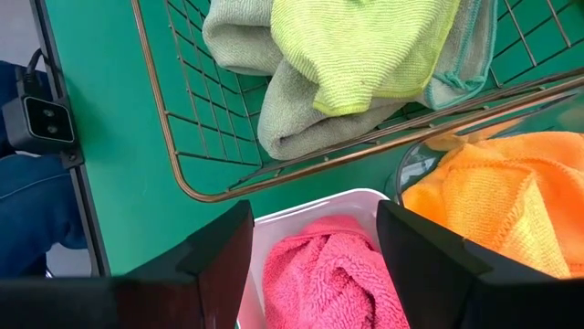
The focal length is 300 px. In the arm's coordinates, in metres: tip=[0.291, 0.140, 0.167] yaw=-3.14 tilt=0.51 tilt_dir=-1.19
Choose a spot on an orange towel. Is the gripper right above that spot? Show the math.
Orange towel: at (502, 192)
Where the gripper would land: (334, 207)
Offset right in the image ≈ 0.101 m
Offset up in the image ≈ 0.010 m
Image right, in the arm's axes = (cos(yaw), sin(yaw)) = (cos(-3.14), sin(-3.14)) = (-1.000, -0.002)
Image up, in the arm's axes = (-sin(yaw), cos(yaw)) = (0.002, -1.000)
Move = offset right · image right + offset up · image up = 0.101 · (-1.000, -0.002) + 0.010 · (0.002, -1.000) = (-0.101, -0.010) m
New position = tip + move = (0.291, 0.140) + (-0.101, -0.010) = (0.190, 0.130) m
Length of the move = √((-0.101)² + (-0.010)²) = 0.101 m
Lined up (within 0.02 m)? 0.101 ≥ 0.02, so no
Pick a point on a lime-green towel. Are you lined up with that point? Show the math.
Lime-green towel: at (361, 45)
Where the gripper would land: (334, 207)
Offset right in the image ≈ 0.020 m
Offset up in the image ≈ 0.097 m
Image right, in the arm's axes = (cos(yaw), sin(yaw)) = (cos(-3.14), sin(-3.14)) = (-1.000, -0.002)
Image up, in the arm's axes = (-sin(yaw), cos(yaw)) = (0.002, -1.000)
Move = offset right · image right + offset up · image up = 0.020 · (-1.000, -0.002) + 0.097 · (0.002, -1.000) = (-0.020, -0.097) m
New position = tip + move = (0.291, 0.140) + (-0.020, -0.097) = (0.271, 0.043) m
Length of the move = √((-0.020)² + (-0.097)²) = 0.099 m
Lined up (within 0.02 m)? 0.099 ≥ 0.02, so no
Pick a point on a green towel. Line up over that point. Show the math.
Green towel: at (461, 72)
Where the gripper would land: (334, 207)
Offset right in the image ≈ 0.108 m
Offset up in the image ≈ 0.116 m
Image right, in the arm's axes = (cos(yaw), sin(yaw)) = (cos(-3.14), sin(-3.14)) = (-1.000, -0.002)
Image up, in the arm's axes = (-sin(yaw), cos(yaw)) = (0.002, -1.000)
Move = offset right · image right + offset up · image up = 0.108 · (-1.000, -0.002) + 0.116 · (0.002, -1.000) = (-0.108, -0.116) m
New position = tip + move = (0.291, 0.140) + (-0.108, -0.116) = (0.183, 0.024) m
Length of the move = √((-0.108)² + (-0.116)²) = 0.158 m
Lined up before moving (within 0.02 m)? 0.158 ≥ 0.02, so no
